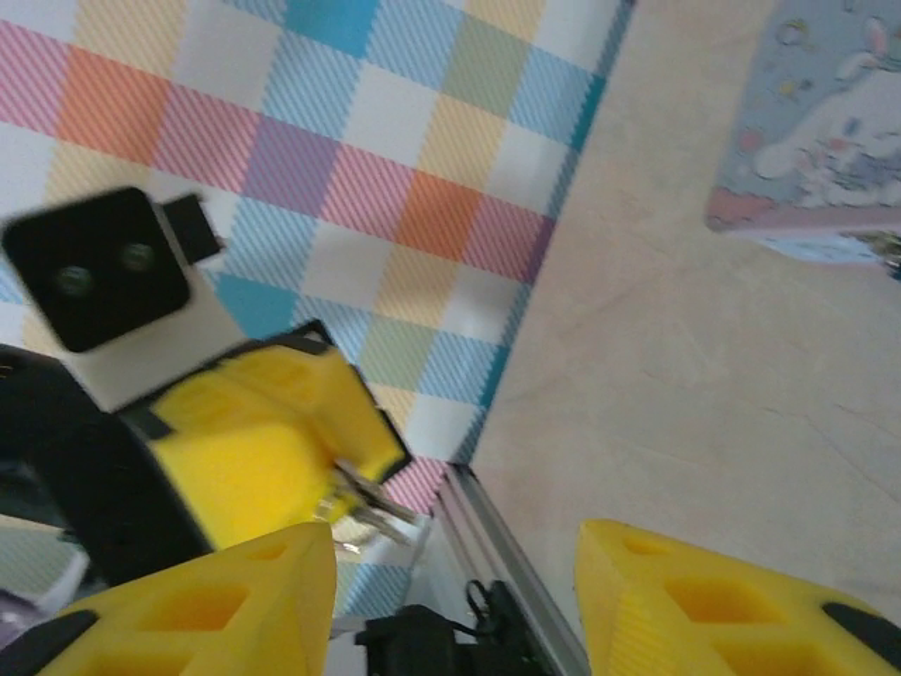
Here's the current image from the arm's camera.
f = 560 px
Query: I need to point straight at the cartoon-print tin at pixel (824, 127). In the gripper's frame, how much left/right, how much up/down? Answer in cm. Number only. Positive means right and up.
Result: (17.2, 4.9)
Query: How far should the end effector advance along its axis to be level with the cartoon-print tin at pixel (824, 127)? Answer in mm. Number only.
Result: 202
